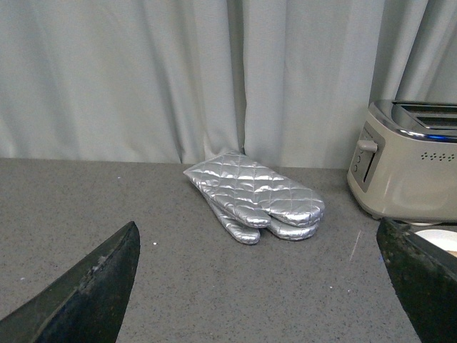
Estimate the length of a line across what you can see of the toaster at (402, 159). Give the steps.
Physical size ≈ 22.1 cm
Edges: (402, 101), (402, 220)
Apparent size = 220 - 101 = 119 px
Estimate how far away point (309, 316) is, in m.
0.37
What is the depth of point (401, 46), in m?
0.53
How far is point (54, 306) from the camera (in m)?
0.06
